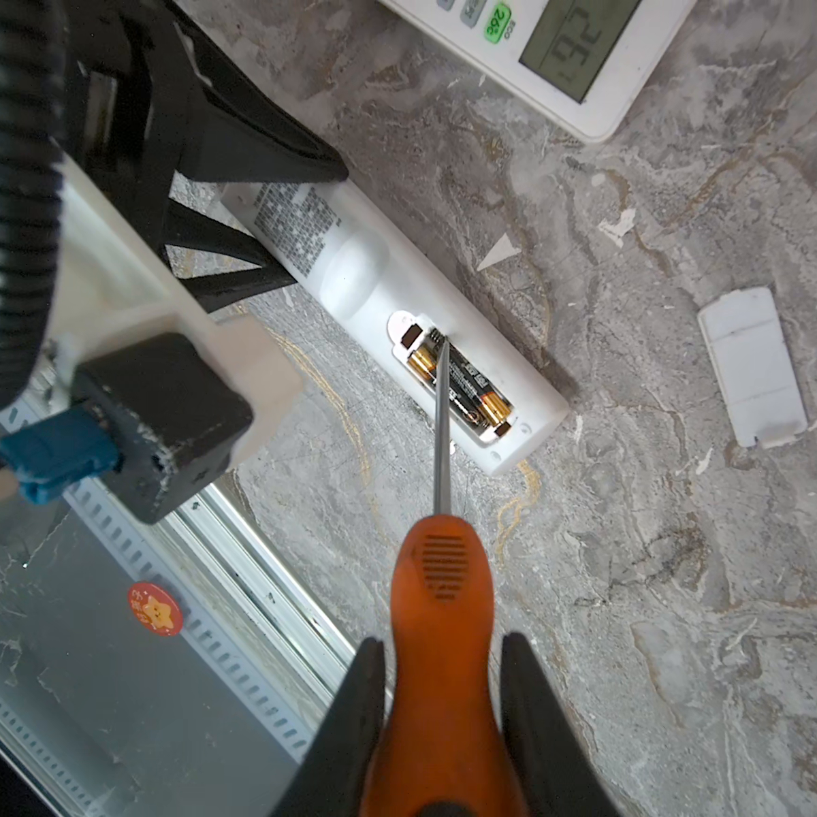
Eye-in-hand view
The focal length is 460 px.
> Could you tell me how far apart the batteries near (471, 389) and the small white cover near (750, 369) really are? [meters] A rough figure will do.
0.11
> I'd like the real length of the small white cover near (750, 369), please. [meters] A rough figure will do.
0.06
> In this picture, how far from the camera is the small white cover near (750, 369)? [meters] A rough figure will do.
0.18
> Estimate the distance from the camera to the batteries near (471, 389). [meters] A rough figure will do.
0.20
